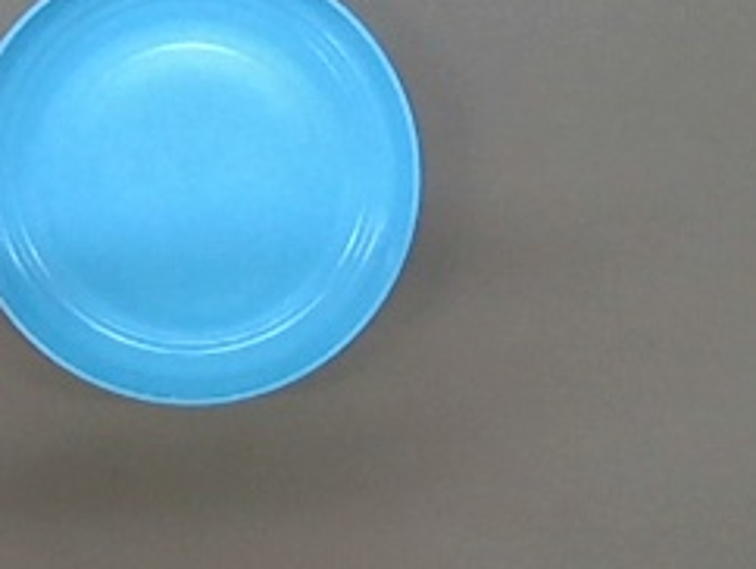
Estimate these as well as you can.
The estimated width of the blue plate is 19.7 centimetres.
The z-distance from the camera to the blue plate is 53.4 centimetres.
